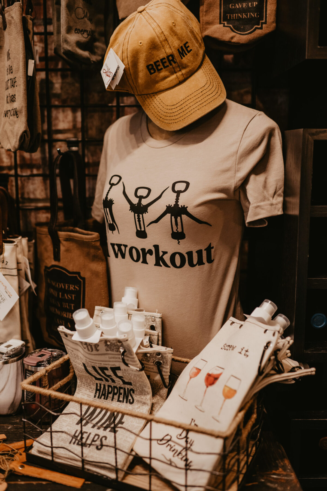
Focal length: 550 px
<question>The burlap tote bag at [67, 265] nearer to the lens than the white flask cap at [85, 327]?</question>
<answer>Nope.</answer>
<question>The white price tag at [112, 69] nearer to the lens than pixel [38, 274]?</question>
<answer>Yep.</answer>
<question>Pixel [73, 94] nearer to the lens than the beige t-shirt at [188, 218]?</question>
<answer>Nope.</answer>
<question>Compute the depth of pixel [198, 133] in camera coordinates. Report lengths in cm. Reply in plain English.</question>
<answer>The range from the camera to pixel [198, 133] is 109.1 cm.</answer>
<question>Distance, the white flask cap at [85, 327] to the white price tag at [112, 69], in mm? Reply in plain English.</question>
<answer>The direct distance between the white flask cap at [85, 327] and the white price tag at [112, 69] works out to 512 mm.</answer>
